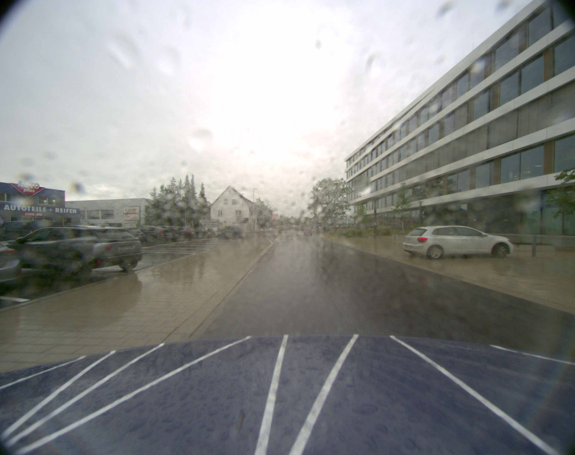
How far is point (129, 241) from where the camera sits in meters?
6.80

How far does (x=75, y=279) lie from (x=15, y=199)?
57.9m

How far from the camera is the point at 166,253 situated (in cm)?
1244

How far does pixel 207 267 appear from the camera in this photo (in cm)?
881

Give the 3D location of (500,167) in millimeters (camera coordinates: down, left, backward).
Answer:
(-6748, -24102, -23657)

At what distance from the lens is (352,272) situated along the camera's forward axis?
749cm

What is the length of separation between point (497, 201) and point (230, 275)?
3298 centimetres

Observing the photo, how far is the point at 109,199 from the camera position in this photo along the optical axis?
66.7m

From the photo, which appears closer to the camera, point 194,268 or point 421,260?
point 194,268

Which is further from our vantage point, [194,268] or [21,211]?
[21,211]

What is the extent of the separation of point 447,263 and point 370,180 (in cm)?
5271

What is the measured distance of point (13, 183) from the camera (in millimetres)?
34388

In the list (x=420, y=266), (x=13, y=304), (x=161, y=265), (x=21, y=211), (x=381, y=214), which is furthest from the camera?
(x=381, y=214)

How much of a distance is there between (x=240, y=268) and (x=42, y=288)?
567 cm

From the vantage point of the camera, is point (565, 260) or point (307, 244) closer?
point (565, 260)

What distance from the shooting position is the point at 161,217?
53884mm

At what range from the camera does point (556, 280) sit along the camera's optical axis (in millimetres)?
5747

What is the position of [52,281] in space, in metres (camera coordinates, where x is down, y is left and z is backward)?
(1.62, 7.01, -6.10)

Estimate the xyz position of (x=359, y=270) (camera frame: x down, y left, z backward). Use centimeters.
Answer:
(160, -265, -761)

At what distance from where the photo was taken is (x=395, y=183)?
44837 mm

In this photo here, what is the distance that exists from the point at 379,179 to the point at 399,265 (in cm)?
5039

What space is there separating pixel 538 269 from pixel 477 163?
1001 inches

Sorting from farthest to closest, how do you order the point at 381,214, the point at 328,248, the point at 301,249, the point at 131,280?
the point at 381,214, the point at 328,248, the point at 301,249, the point at 131,280
